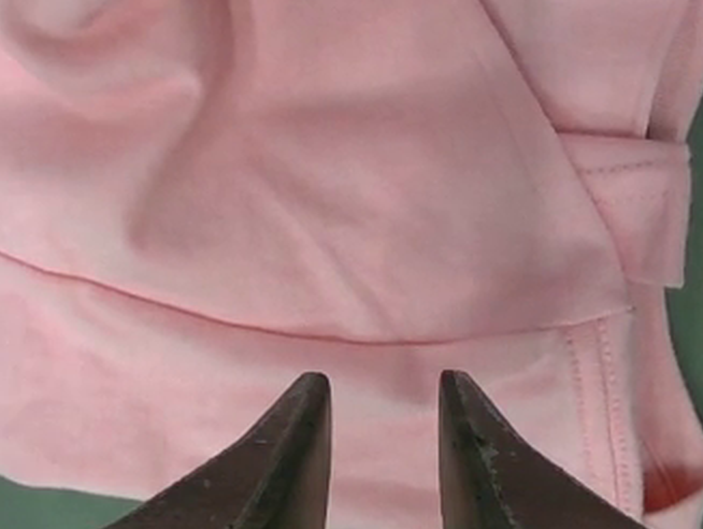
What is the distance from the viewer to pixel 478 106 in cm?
16.6

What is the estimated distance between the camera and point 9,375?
228mm

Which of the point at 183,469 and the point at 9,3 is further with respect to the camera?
the point at 183,469

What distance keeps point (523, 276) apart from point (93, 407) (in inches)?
4.82

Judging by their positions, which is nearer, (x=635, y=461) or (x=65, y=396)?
(x=635, y=461)

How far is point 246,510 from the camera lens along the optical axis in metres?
0.086

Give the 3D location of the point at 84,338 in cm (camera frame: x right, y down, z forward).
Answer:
(-6.6, 1.8, 21.2)

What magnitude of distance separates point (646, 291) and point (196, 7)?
10.6 cm

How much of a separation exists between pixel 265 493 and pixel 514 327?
9.5cm

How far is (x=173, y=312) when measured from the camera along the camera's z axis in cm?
19.9

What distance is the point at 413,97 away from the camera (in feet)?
0.554

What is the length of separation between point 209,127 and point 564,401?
0.095 m

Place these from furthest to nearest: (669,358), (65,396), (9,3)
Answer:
(65,396)
(669,358)
(9,3)

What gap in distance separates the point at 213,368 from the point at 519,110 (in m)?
0.096

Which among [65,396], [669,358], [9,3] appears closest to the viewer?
[9,3]

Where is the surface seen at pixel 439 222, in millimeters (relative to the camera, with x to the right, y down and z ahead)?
(18, -9, 173)

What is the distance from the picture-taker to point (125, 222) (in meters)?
0.185

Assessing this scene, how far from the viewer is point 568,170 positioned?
162mm

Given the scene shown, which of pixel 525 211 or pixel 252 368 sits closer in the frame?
pixel 525 211

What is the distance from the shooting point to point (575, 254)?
0.165 meters

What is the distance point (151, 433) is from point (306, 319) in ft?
0.216

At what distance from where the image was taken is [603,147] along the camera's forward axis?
16.0 centimetres

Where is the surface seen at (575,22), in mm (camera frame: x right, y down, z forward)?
(42, -46, 157)
